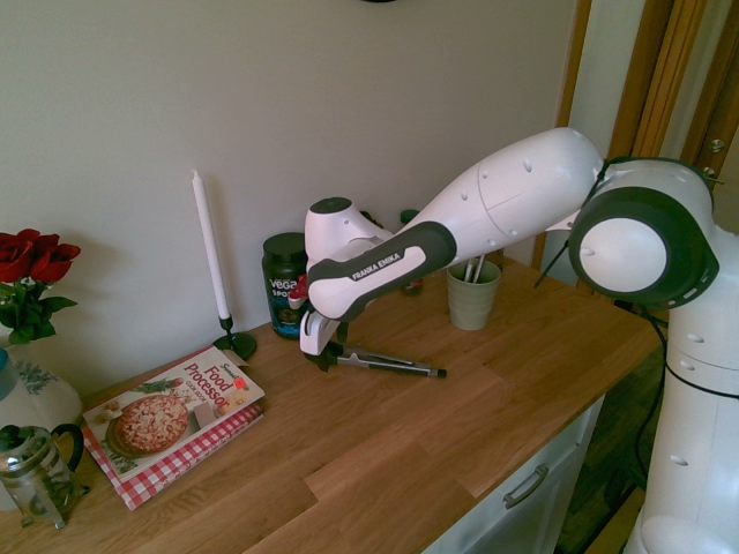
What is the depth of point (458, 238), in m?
0.548
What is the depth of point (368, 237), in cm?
71.7
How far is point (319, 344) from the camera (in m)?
0.805
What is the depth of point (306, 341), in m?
0.800
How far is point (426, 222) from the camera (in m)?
0.556
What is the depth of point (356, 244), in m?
0.708
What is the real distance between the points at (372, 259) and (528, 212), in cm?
20.0
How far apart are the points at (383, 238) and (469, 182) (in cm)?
21.3
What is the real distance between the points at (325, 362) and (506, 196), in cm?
52.0
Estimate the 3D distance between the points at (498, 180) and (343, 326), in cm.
52.7
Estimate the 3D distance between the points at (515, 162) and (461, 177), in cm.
7.9
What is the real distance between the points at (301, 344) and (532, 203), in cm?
47.5
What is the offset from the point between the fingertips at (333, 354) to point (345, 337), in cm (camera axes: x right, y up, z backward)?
2.5, 3.4, -1.7
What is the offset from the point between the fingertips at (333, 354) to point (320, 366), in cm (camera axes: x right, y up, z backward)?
-2.2, -1.5, 4.4
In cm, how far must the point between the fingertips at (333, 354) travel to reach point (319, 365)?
5.3
